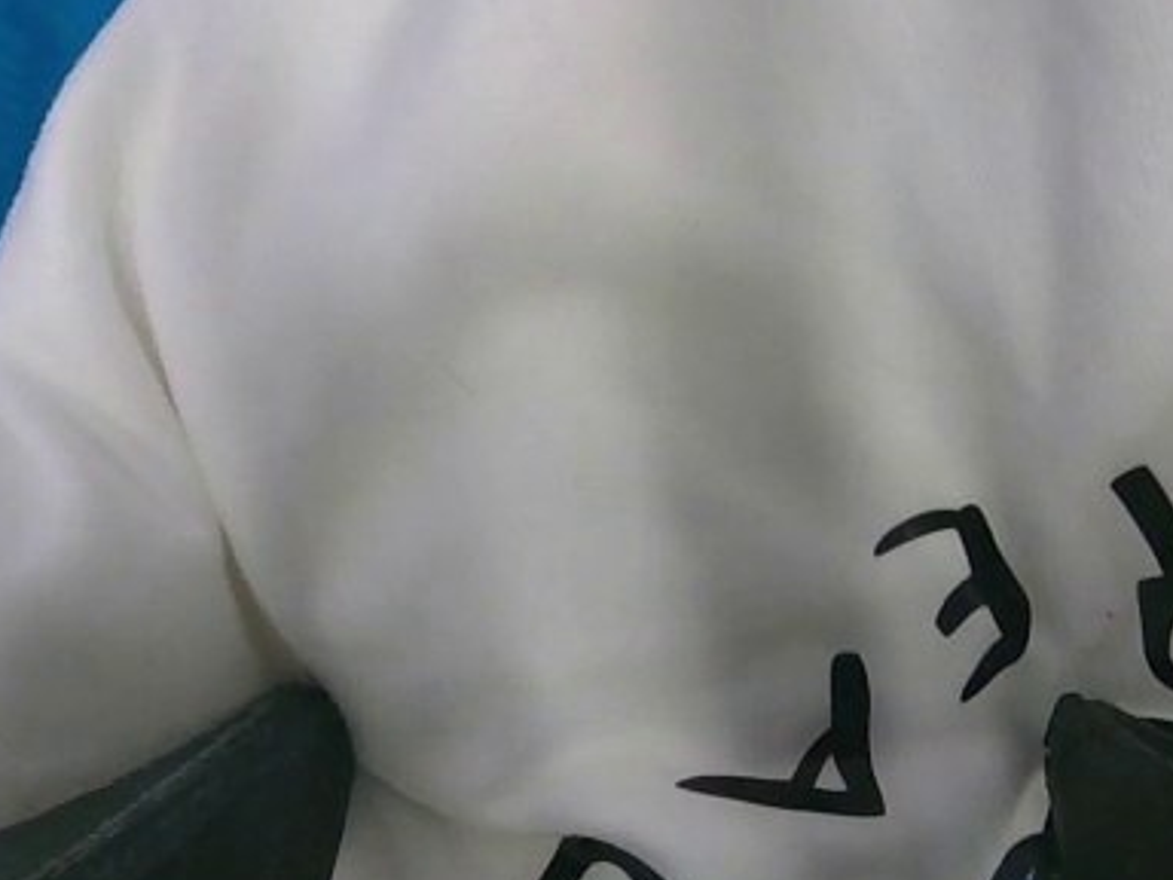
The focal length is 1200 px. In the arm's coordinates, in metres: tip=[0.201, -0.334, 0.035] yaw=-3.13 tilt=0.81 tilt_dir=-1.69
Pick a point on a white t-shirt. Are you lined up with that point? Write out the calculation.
White t-shirt: at (563, 276)
Spot straight below the gripper: (700, 734)
Gap right in the image ≈ -0.016 m
Gap up in the image ≈ 0.051 m
Image right, in the arm's axes = (cos(yaw), sin(yaw)) = (cos(-3.13), sin(-3.13)) = (-1.000, -0.012)
Image up, in the arm's axes = (-sin(yaw), cos(yaw)) = (0.012, -1.000)
Move = gap right × image right + gap up × image up = -0.016 × (-1.000, -0.012) + 0.051 × (0.012, -1.000) = (0.017, -0.051) m
Goal = tip + move = (0.201, -0.334) + (0.017, -0.051) = (0.218, -0.385) m
Distance to move = √(0.017² + (-0.051)²) = 0.054 m
Lined up (within 0.02 m)? 0.054 ≥ 0.02, so no
